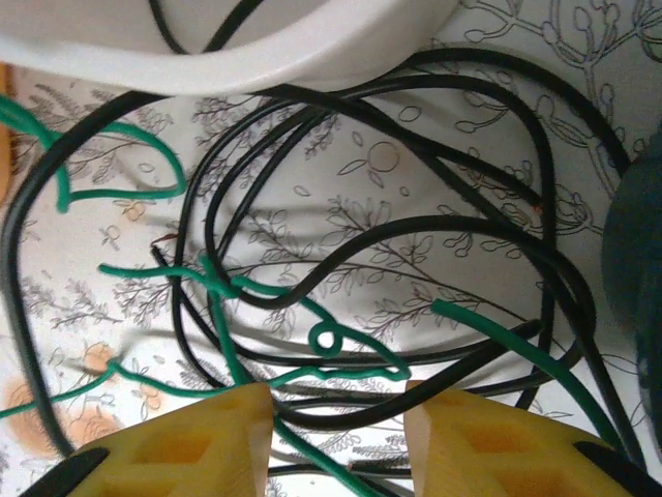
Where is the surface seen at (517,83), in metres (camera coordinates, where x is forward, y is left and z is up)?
(0.104, -0.048, 0.043)

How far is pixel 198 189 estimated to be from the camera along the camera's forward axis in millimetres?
139

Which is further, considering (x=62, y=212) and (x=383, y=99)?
(x=62, y=212)

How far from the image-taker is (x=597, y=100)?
0.325 ft

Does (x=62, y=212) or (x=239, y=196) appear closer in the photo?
(x=239, y=196)

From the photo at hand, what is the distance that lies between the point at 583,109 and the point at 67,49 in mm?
111

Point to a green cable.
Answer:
(260, 291)

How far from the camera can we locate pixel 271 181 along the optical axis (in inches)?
5.13

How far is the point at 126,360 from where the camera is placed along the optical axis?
0.540 ft

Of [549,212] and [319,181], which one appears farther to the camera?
[319,181]

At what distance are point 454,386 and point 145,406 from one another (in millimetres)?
125

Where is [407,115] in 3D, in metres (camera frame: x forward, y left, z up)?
(0.113, -0.021, 0.037)

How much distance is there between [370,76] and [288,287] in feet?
0.228

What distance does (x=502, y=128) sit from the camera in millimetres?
107

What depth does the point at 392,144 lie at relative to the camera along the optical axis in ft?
0.382

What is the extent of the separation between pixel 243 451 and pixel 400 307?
0.070 metres

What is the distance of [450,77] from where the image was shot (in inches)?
4.13

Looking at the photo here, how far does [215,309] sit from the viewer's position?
14.3 cm
